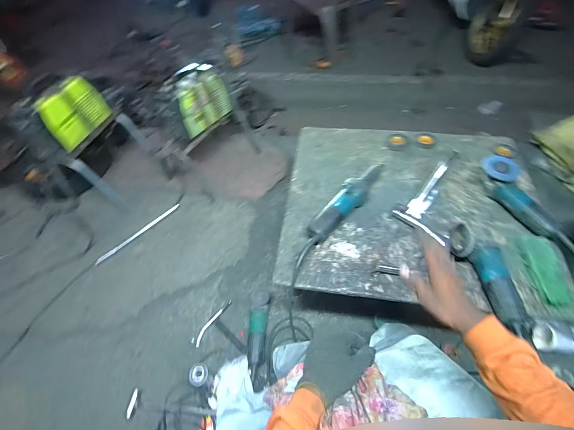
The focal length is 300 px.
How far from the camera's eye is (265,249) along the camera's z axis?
1342mm

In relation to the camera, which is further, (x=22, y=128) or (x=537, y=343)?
(x=22, y=128)

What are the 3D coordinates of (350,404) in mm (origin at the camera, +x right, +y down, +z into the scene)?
(109, 324, 515)

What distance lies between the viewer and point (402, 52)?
2230 millimetres

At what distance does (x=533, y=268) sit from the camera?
75.3 centimetres

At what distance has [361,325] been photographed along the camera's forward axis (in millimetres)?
1085

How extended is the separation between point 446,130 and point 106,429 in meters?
2.236

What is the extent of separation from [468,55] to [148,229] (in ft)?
8.046

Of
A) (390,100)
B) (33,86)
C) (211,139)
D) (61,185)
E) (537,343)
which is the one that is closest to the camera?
(537,343)

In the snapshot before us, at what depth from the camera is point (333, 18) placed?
1.829 metres

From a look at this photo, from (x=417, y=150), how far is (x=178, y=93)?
91.1 centimetres

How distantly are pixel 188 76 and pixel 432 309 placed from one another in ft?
4.149

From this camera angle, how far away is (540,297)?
71.8cm

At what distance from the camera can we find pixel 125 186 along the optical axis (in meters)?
1.590

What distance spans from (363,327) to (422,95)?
154.6 centimetres

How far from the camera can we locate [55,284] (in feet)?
4.128

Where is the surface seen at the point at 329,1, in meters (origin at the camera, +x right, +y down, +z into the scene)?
(0.264, -1.313, 1.786)

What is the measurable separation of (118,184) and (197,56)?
48.70 inches

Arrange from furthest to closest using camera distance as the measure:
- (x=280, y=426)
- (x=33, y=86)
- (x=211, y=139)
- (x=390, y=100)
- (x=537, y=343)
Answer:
(x=390, y=100), (x=211, y=139), (x=33, y=86), (x=537, y=343), (x=280, y=426)

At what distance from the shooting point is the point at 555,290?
0.714 meters

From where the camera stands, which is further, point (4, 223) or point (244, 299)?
point (4, 223)

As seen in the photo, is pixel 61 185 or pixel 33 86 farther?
pixel 61 185

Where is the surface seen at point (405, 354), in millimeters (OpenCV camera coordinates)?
(236, 278, 595)
